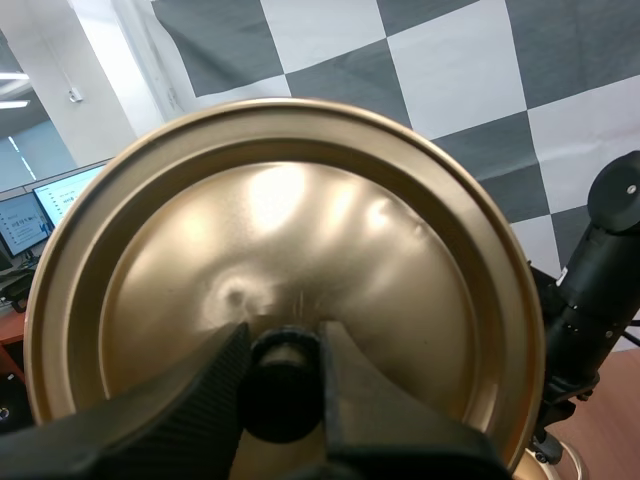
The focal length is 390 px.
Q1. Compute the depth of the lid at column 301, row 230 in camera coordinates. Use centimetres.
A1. About 14.2 centimeters.

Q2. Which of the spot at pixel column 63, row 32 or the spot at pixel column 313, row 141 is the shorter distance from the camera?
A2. The spot at pixel column 313, row 141.

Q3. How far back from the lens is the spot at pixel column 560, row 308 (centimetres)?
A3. About 30.6 centimeters.

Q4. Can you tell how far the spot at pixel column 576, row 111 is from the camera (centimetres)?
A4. About 53.2 centimeters.

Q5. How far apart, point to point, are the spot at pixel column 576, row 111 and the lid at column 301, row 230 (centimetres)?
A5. About 55.5 centimeters.

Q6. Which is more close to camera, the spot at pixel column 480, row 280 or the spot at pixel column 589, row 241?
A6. The spot at pixel column 480, row 280.

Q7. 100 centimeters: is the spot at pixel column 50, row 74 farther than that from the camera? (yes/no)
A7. Yes.

